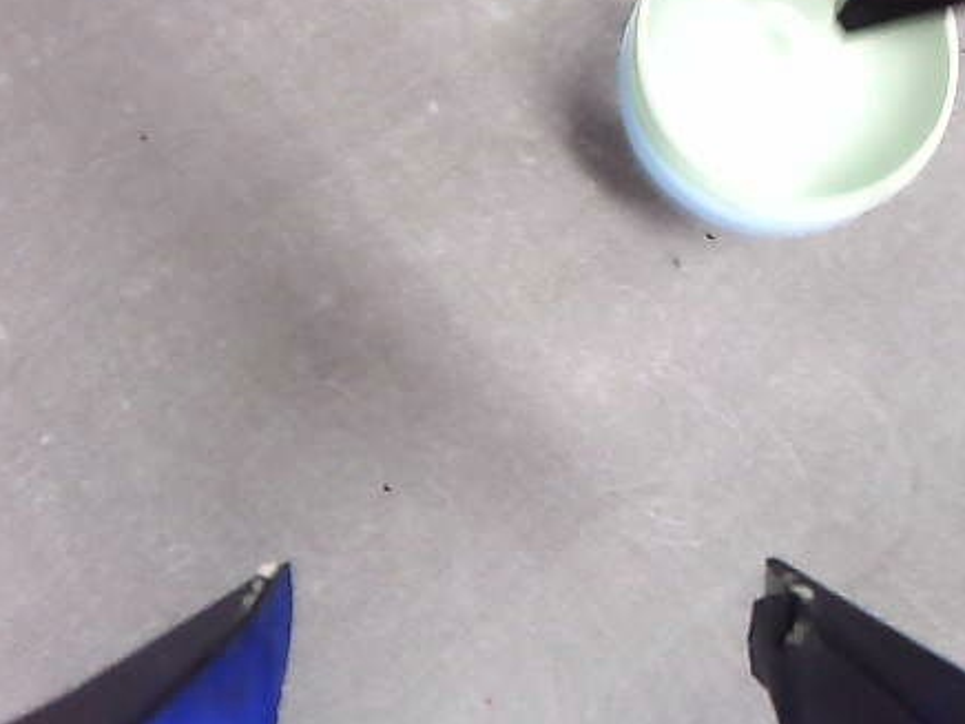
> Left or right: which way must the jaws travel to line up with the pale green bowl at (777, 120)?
Right
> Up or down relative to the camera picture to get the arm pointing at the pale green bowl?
Up
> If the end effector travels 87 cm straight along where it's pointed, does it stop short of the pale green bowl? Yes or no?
No
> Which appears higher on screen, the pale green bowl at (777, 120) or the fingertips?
The pale green bowl at (777, 120)
